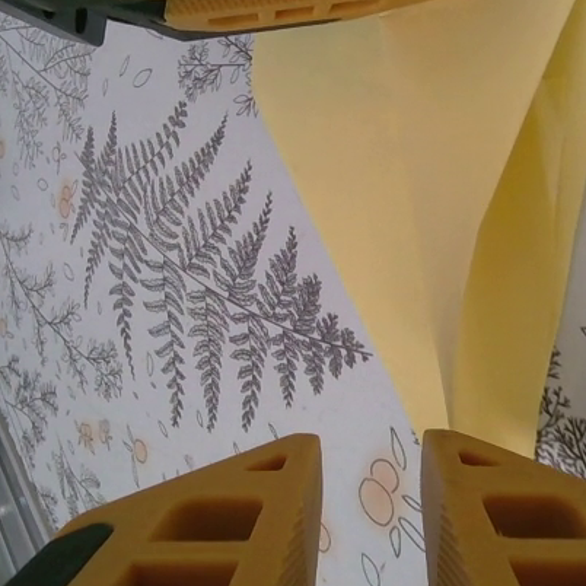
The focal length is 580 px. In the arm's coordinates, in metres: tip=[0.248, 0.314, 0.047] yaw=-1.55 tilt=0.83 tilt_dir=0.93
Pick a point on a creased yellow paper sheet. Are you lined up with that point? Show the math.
Creased yellow paper sheet: pixel (398, 112)
Going straight down, the gripper lands at: (474, 417)
Gap right in the picture ≈ -0.019 m
Gap up in the picture ≈ 0.065 m
Picture right, in the arm's axes = (cos(yaw), sin(yaw)) = (cos(-1.55), sin(-1.55)) = (0.021, -1.000)
Picture up, in the arm's axes = (-sin(yaw), cos(yaw)) = (1.000, 0.021)
Move = gap right × picture right + gap up × picture up = -0.019 × (0.021, -1.000) + 0.065 × (1.000, 0.021) = (0.065, 0.020) m
Goal = tip + move = (0.248, 0.314) + (0.065, 0.020) = (0.313, 0.334) m
Length of the move = √(0.065² + 0.020²) = 0.068 m
Lined up (within 0.02 m)? 0.068 ≥ 0.02, so no
